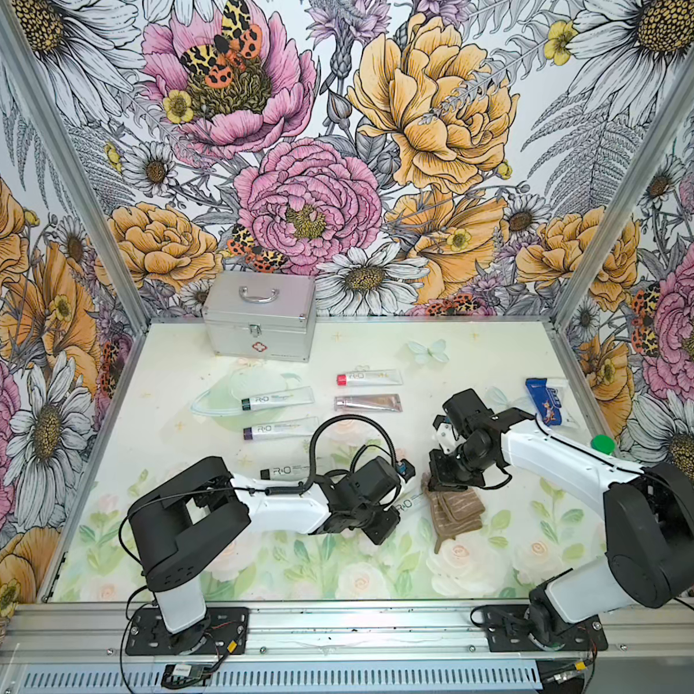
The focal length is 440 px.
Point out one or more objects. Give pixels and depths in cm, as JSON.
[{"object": "blue bandage packet", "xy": [547, 399], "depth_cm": 102.7}, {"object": "metallic pink toothpaste tube", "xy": [386, 402], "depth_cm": 105.6}, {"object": "aluminium front rail", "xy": [295, 647], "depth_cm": 74.4}, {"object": "pink cap toothpaste tube", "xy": [376, 377], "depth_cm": 109.2}, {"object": "dark green cap toothpaste tube", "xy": [290, 397], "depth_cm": 105.7}]
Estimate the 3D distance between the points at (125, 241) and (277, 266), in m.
0.37
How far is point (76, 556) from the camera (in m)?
0.84
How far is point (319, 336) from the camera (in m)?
1.21
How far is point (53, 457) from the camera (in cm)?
88.2
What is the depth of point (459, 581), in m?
0.81
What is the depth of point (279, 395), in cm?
106.1
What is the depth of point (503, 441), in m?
0.63
